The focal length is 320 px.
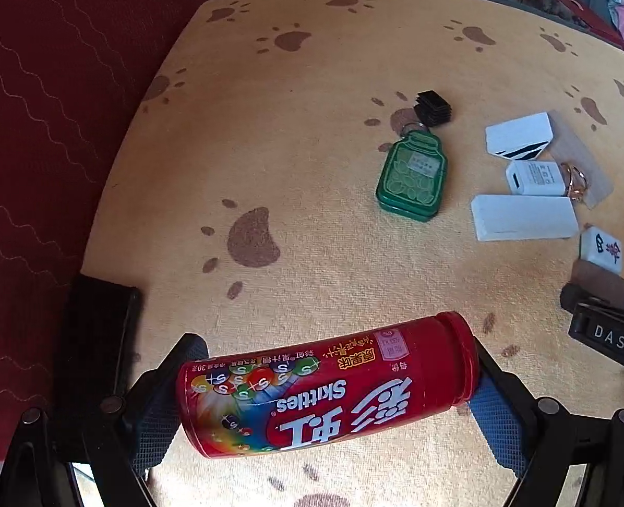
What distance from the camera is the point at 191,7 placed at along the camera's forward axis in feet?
1.144

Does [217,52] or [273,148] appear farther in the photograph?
[217,52]

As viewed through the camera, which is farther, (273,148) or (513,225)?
(273,148)

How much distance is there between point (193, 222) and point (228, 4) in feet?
1.173

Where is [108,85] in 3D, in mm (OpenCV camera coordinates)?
(-206, -166, 242)

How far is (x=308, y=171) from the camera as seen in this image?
0.768 ft

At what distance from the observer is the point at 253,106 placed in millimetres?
263

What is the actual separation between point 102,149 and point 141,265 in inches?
5.20

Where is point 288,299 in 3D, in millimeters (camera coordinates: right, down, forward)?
(-15, 29, 204)

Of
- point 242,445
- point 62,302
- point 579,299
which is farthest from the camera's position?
point 62,302

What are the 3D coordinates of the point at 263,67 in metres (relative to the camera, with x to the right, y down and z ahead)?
(-0.051, -0.186, 0.283)

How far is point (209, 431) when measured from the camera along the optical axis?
0.079m

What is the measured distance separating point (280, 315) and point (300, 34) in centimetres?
30.1

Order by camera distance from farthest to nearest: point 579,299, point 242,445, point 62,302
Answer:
point 62,302
point 579,299
point 242,445

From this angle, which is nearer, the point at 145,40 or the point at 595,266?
the point at 595,266

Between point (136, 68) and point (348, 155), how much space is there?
26.5 centimetres

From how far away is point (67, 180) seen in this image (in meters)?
0.212

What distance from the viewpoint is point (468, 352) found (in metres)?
0.089

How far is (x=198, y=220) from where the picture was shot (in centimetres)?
22.9

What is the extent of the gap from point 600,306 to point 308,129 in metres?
0.244

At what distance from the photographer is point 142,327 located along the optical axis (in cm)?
20.6

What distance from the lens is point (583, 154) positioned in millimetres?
188

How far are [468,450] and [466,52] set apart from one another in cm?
36.9
